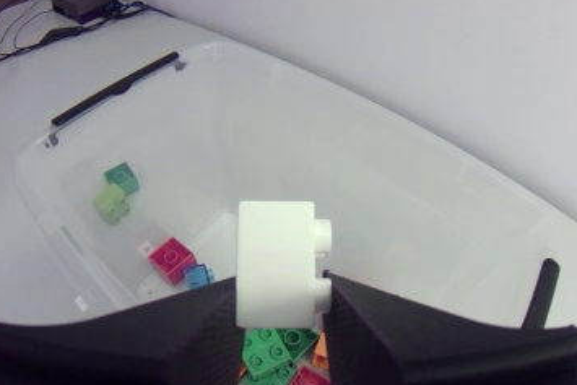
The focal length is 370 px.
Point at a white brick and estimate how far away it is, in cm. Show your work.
Pixel: (275, 260)
Edges: (283, 202), (283, 328)
Apparent span = 328 − 202 = 126 px
Real span ≈ 3.3 cm
Distance = focal length × real span / apparent span = 370 × 3.3 / 126 = 9.7 cm
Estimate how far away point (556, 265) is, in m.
0.14
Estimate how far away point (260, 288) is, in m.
0.09
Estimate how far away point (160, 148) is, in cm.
27.9
